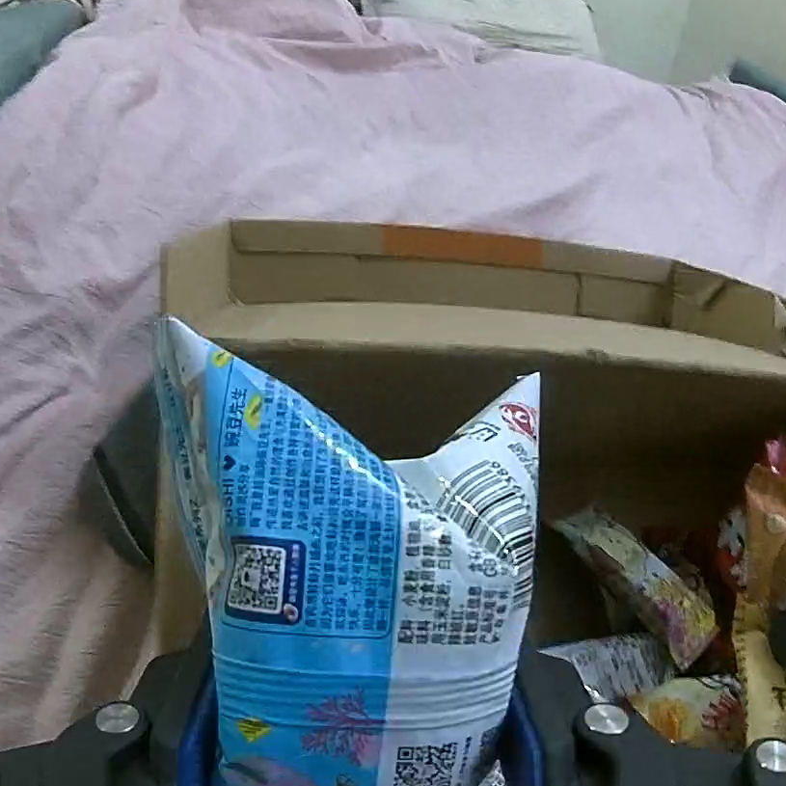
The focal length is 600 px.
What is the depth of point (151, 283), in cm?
38.1
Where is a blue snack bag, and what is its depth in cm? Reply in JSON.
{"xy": [355, 568], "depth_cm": 7.7}
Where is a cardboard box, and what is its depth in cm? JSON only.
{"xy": [691, 406], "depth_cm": 20.3}
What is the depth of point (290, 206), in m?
0.450
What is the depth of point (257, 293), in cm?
31.6
